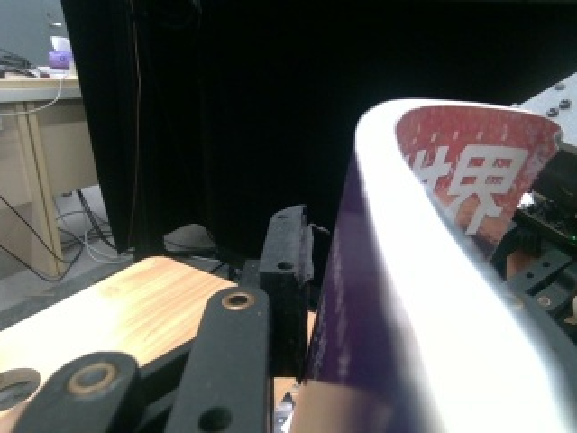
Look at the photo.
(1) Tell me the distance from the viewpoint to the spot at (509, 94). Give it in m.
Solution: It's about 0.855 m away.
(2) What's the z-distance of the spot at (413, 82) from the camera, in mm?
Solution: I'd say 970 mm.
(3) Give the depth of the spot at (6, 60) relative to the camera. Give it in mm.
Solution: Looks like 1493 mm.
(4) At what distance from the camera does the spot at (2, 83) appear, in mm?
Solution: Around 1274 mm.
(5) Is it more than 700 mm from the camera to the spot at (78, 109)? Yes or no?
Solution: yes
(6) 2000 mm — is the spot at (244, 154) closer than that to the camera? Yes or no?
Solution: yes
